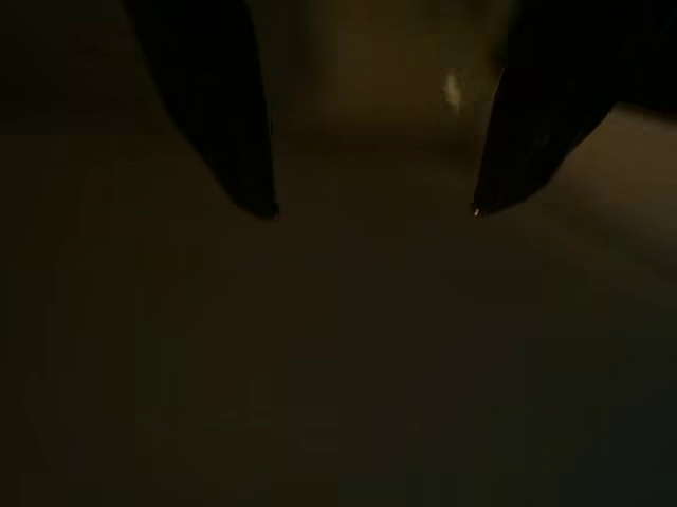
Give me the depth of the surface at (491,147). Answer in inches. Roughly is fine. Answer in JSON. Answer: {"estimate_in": 4}
